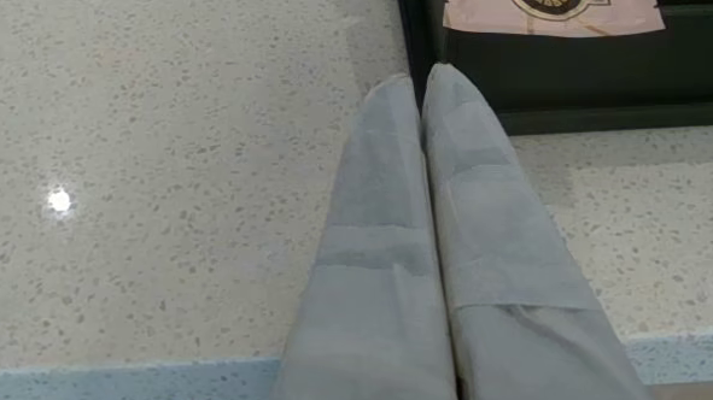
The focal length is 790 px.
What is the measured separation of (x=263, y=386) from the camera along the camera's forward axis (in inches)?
12.06

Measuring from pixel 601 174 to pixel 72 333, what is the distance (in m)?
0.231

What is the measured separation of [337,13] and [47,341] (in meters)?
0.229

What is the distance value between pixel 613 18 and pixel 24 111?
0.912 ft

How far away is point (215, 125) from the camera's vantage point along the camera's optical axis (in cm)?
37.7

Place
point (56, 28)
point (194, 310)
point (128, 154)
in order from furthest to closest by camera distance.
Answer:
point (56, 28) → point (128, 154) → point (194, 310)

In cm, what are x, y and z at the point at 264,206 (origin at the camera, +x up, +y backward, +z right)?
(-0.2, -34.4, -3.9)

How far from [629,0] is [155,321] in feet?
0.756

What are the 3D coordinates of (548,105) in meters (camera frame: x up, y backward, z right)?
(0.043, -0.352, 0.087)

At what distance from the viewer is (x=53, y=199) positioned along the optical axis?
348 mm

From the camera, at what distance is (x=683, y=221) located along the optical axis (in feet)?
1.100

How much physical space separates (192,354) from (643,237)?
7.41 inches

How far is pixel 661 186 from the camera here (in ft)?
1.143

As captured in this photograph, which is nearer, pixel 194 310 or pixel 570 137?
pixel 194 310

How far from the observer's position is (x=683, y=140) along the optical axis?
365mm

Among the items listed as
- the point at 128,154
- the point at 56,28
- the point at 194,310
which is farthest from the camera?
the point at 56,28

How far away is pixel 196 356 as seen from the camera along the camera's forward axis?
29.8 cm

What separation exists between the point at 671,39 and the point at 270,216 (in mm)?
184

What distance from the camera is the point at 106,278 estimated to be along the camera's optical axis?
1.053 feet

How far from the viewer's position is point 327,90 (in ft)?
1.282

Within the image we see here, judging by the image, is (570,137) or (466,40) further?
(570,137)

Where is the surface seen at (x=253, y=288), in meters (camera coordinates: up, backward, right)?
(-0.034, -0.317, -0.040)
